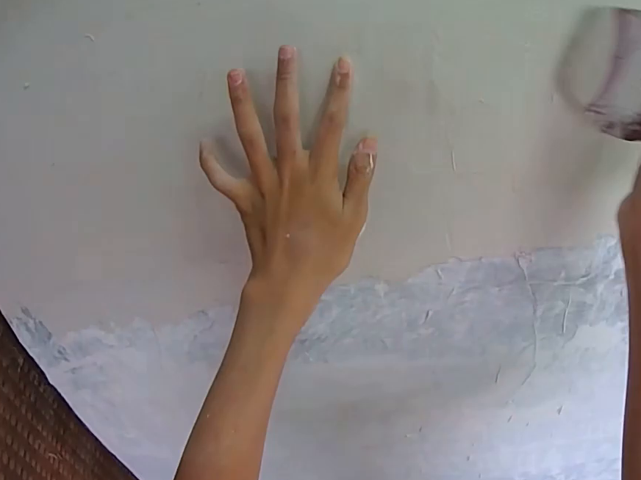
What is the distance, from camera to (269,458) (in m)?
0.650

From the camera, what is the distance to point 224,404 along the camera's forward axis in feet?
0.881

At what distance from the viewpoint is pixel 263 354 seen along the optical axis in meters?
0.281

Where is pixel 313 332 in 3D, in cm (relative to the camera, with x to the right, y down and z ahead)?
(-0.8, 9.6, 46.6)

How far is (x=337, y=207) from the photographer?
12.32 inches

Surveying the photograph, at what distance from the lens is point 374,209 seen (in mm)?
374

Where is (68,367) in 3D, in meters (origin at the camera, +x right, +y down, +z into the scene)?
(-0.359, 0.154, 0.539)

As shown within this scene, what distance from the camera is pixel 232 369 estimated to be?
0.280m

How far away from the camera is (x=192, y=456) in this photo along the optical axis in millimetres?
264

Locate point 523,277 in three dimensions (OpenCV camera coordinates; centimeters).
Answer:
(19.6, 3.4, 40.4)

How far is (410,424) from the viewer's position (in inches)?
22.58

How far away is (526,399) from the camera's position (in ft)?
1.730
